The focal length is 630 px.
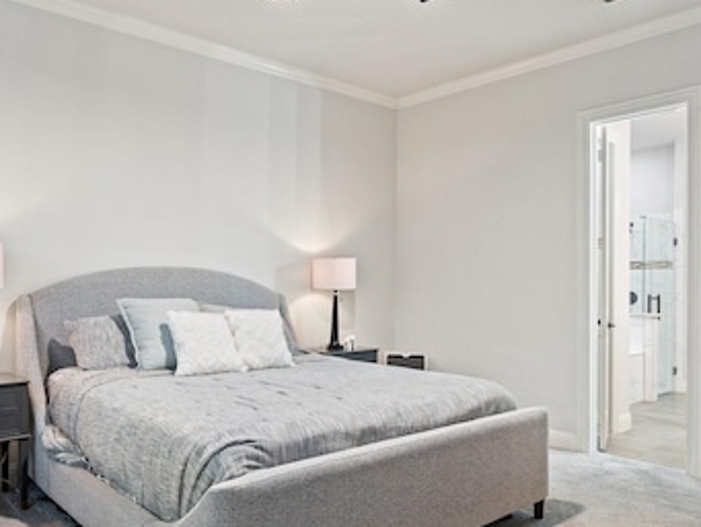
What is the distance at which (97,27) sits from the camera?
3770 millimetres

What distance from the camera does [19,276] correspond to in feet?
11.2

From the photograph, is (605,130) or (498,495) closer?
(498,495)

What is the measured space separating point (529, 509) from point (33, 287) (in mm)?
2971

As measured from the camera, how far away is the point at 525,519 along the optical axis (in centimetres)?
317

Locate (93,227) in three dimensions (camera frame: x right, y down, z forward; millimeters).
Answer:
(-1598, -223, 3731)

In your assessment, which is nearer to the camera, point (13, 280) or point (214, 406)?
point (214, 406)

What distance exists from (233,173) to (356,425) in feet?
8.46

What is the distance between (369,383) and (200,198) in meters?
1.97

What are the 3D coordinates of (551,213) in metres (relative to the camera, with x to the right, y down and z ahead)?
(1.42, -0.35, 4.74)

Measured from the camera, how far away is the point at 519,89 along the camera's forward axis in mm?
4966

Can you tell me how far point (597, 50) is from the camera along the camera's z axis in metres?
4.55

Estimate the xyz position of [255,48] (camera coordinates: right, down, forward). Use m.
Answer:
(-0.69, -1.52, 4.45)

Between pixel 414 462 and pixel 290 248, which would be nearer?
pixel 414 462

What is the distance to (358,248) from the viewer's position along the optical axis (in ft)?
17.9

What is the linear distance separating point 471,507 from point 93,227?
2.65 metres

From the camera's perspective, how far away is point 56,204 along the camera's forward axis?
3.57 m

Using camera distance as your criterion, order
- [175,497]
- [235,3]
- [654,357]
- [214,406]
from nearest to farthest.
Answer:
[175,497] → [214,406] → [235,3] → [654,357]

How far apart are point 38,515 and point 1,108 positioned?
2.21 m

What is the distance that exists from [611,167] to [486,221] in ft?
3.22

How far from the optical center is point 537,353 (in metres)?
4.78

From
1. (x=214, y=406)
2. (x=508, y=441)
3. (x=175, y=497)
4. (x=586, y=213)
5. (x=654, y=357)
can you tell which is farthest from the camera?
(x=654, y=357)

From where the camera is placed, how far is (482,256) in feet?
16.8
